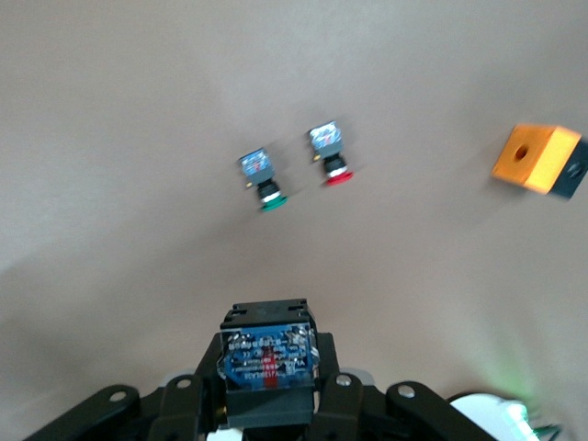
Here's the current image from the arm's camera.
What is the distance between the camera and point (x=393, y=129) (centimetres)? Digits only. 47.3
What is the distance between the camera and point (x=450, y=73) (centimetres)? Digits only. 45.4
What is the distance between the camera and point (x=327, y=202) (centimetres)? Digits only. 50.0
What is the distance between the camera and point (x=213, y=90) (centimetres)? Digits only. 44.9
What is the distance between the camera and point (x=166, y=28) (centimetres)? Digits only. 42.4
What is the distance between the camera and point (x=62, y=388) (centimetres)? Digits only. 57.7
